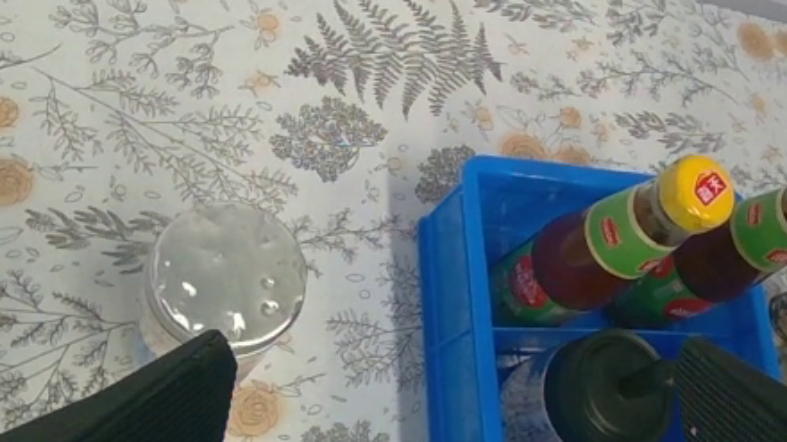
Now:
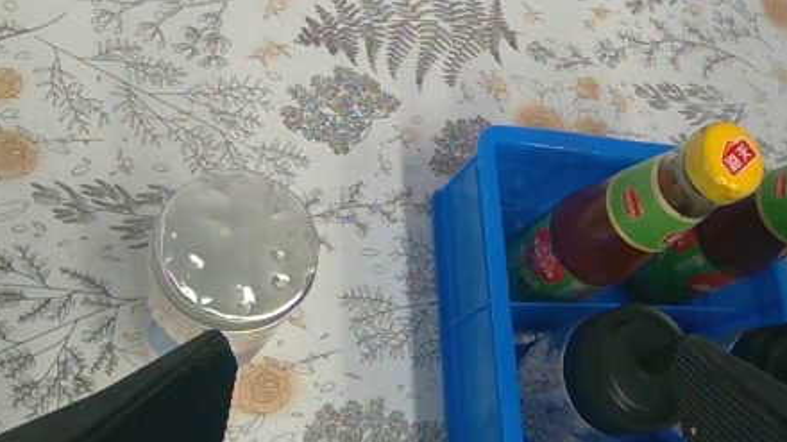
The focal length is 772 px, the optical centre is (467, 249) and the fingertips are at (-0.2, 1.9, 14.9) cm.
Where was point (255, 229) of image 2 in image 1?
[245, 257]
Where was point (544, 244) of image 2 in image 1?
[526, 270]
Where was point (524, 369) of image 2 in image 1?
[507, 392]
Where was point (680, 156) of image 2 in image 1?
[655, 187]
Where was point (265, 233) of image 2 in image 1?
[255, 261]
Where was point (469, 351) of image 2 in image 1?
[453, 375]
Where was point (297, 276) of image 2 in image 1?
[286, 303]
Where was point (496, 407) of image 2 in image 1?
[479, 429]
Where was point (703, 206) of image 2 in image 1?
[677, 235]
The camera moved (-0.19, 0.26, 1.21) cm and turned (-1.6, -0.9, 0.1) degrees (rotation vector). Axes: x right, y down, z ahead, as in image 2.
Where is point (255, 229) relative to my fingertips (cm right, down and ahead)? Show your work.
Same point in image 1: (245, 257)
Lens distortion: small
Corrected for the turn = (245, 257) rotated by (1.6, 0.9, -0.1) degrees = (258, 236)
Parallax in y = 236 - 229 = 7 px, too small to triangulate
Depth ≈ 27.3 cm
Right of the camera = (x - centre x) × depth / focal length = (255 - 467) × 27.3 / 772 = -7.5 cm
Down from the camera = (y - centre y) × depth / focal length = (229 - 249) × 27.3 / 772 = -0.7 cm
Offset = (right, down, depth) - fingertips = (-7.5, -0.7, 27.3) - (-0.2, 1.9, 14.9) = (-7.3, -2.6, 12.4) cm
Between the fingers? no
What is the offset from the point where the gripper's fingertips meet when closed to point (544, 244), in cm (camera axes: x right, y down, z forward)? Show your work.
Same point in image 1: (526, 270)
Lens distortion: small
Corrected for the turn = (526, 270) rotated by (1.6, 0.9, -0.1) degrees = (538, 248)
Parallax in x = 538 - 544 = -6 px, too small to triangulate
Depth ≈ 39.9 cm
Right of the camera = (x - centre x) × depth / focal length = (544 - 467) × 39.9 / 772 = 4.0 cm
Down from the camera = (y - centre y) × depth / focal length = (244 - 249) × 39.9 / 772 = -0.3 cm
Offset = (right, down, depth) - fingertips = (4.0, -0.3, 39.9) - (-0.2, 1.9, 14.9) = (4.2, -2.2, 25.0) cm
Between the fingers? no
